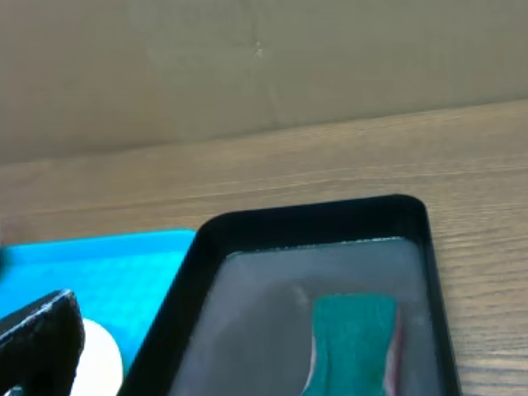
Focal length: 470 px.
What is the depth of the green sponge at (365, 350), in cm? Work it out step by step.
Physical span ≈ 4.9 cm
Opposite edges: (314, 350), (398, 350)
Apparent span = 398 - 314 = 84 px
Distance from the camera = focal length · physical span / apparent span = 470 · 4.9 / 84 = 27.4 cm
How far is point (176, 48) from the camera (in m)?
0.62
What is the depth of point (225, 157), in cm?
60.9
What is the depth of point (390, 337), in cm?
27.6
